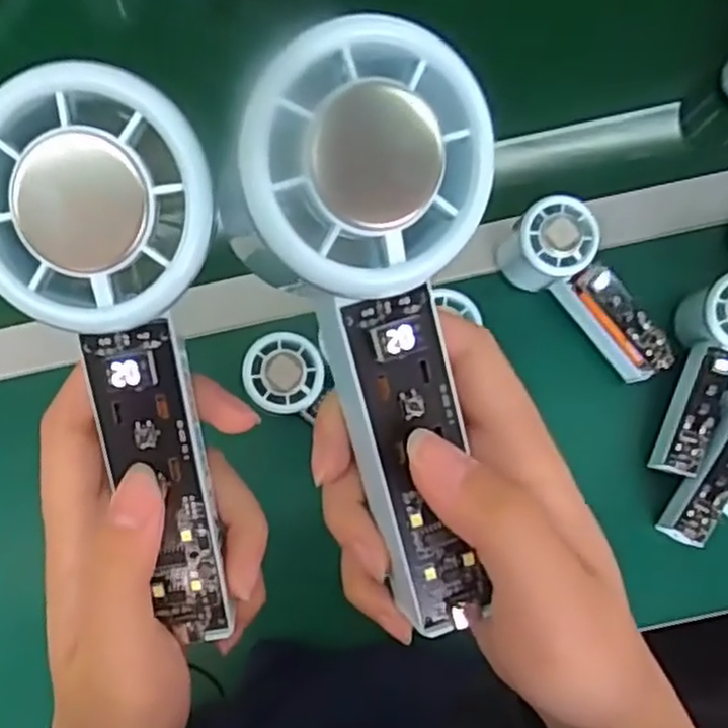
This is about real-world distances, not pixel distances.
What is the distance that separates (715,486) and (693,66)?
0.521m

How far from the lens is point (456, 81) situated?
176 mm

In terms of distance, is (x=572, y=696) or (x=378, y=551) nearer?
(x=572, y=696)

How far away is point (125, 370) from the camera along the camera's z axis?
184mm

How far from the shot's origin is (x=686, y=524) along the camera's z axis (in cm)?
56.1

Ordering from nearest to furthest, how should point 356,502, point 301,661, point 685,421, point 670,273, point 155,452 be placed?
point 155,452 < point 356,502 < point 301,661 < point 685,421 < point 670,273

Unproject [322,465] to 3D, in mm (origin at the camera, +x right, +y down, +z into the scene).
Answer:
(-13, 30, 213)

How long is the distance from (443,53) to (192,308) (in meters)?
0.097

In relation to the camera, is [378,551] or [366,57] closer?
[366,57]

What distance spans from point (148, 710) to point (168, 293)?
0.113m

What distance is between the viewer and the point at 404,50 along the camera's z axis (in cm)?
17.3

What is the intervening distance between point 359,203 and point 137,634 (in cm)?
12.2

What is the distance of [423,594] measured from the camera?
201 mm

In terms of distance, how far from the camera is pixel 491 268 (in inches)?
24.21

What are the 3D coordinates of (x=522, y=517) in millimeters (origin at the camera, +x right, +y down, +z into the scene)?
(37, 37, 178)

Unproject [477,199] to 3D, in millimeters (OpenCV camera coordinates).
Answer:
(25, -37, 180)

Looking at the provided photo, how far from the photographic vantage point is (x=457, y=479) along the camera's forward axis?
181 millimetres

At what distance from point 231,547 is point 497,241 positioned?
0.446 meters

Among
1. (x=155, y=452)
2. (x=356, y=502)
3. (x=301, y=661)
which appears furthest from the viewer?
(x=301, y=661)

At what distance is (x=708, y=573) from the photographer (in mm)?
669

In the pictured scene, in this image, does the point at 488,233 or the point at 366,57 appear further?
the point at 488,233

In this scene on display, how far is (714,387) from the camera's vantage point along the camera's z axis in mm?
574

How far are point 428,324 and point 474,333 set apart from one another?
2.6 cm
